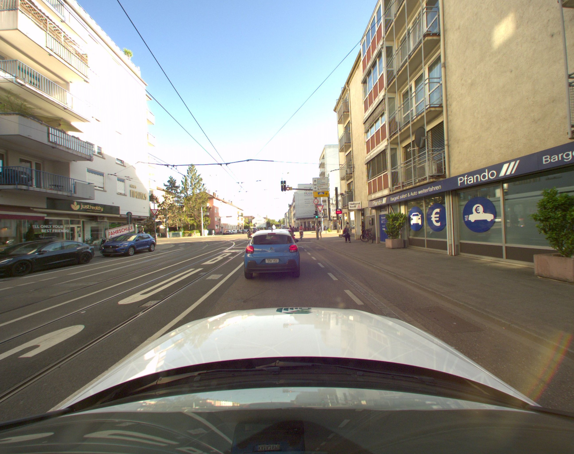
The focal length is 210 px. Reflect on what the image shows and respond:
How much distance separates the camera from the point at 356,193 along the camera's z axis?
60.5ft

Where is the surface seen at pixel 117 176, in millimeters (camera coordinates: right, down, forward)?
(-15930, -4462, 19713)

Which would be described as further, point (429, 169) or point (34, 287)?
point (429, 169)

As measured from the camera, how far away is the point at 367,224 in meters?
16.6

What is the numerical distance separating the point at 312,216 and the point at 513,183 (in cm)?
6666

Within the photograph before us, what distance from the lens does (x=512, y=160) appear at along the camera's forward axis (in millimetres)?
5604

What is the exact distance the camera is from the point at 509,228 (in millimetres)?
6322

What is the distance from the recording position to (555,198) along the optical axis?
4372 millimetres

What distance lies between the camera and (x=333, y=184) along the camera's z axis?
62.7m

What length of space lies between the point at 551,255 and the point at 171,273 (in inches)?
409

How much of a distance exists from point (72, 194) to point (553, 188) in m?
22.2

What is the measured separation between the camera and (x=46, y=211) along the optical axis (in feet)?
44.9

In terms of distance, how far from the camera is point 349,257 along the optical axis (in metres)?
10.2

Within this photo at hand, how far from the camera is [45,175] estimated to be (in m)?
14.7

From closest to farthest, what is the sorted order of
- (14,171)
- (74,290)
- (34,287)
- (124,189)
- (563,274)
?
(563,274), (74,290), (34,287), (14,171), (124,189)

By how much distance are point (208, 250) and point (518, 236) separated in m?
15.7

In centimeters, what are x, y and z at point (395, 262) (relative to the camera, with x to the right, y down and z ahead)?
(376, 130, 772)

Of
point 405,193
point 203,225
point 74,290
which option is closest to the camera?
point 74,290

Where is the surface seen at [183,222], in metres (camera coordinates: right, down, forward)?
(-34.33, -1.00, 68.67)

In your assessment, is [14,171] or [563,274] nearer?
[563,274]

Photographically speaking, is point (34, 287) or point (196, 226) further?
point (196, 226)

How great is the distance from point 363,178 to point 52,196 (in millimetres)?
21130

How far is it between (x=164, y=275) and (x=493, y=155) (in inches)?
440
